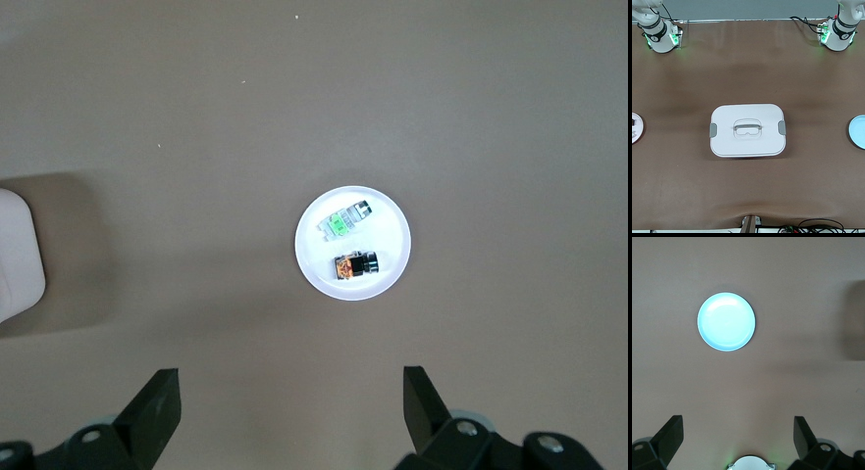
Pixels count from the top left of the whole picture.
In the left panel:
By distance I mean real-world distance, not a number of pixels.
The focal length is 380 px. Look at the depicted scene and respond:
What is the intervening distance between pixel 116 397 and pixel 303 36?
673 millimetres

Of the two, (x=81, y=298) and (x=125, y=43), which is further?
(x=81, y=298)

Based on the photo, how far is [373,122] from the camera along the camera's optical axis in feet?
1.970

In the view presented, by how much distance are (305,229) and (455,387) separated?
376 millimetres

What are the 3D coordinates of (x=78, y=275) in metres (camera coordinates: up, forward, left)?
(-0.063, 0.623, 0.392)

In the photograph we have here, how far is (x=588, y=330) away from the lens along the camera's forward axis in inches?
25.27

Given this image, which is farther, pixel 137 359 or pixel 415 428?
pixel 137 359

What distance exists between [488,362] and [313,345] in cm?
30.1

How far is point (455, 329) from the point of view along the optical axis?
25.18 inches

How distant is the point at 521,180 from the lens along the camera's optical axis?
61.3 cm

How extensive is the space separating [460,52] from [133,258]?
0.620 meters

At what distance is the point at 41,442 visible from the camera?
65.5 centimetres

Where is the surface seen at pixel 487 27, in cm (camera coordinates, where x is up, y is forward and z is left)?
(32.7, 58.5, -26.6)

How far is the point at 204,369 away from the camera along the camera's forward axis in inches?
25.32

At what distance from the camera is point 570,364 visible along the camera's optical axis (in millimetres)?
648

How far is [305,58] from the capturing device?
1.932 feet

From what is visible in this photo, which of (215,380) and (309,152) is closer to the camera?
(309,152)
